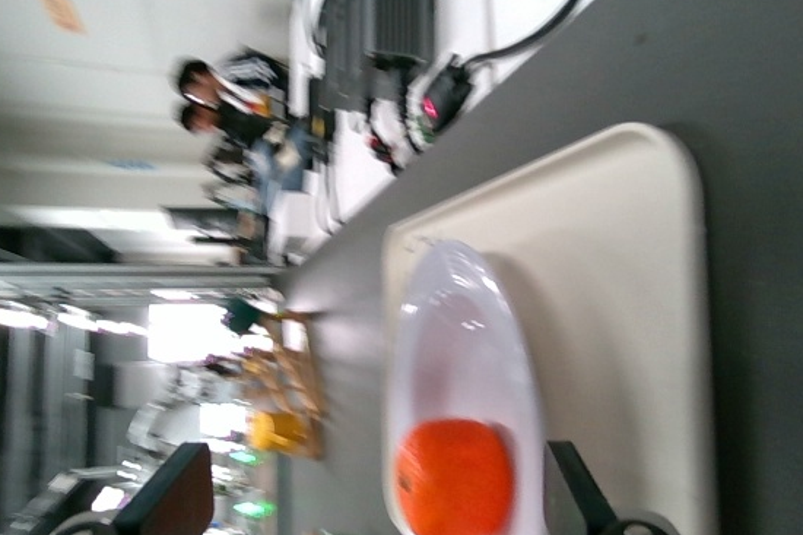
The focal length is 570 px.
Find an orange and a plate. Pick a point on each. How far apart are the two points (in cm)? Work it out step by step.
Orange: pixel (453, 471), depth ~ 30.2 cm
Plate: pixel (460, 350), depth ~ 38.9 cm
Difference in the image plane ~ 5.3 cm
Depth difference = 38.9 - 30.2 = 8.7 cm
Straight-line distance = sqrt(difference in the image plane**2 + depth difference**2) = sqrt(5.3**2 + 8.7**2) = 10.2 cm
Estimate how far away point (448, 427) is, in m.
0.324
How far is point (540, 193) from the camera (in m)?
0.291
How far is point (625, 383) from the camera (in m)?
0.227
